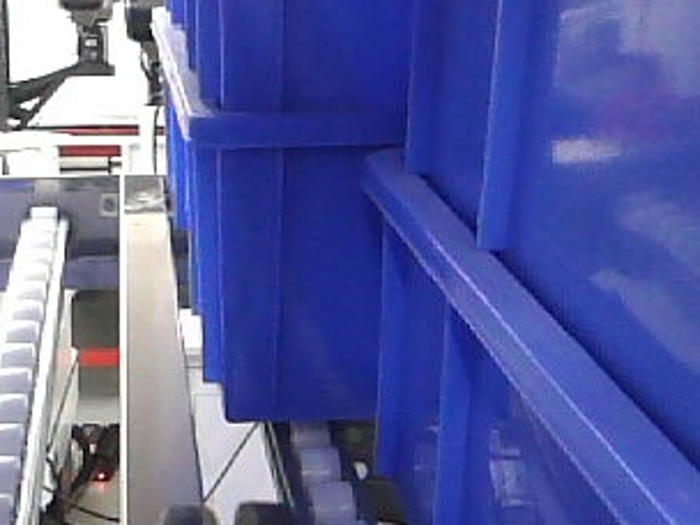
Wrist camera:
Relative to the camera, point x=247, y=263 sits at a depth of 57.8 cm.
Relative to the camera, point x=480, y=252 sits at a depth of 42.3 cm.
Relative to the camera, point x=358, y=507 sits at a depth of 57.3 cm.
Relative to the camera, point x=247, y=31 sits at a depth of 55.1 cm.
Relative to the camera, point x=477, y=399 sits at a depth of 42.9 cm.
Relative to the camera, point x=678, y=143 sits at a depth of 29.3 cm.
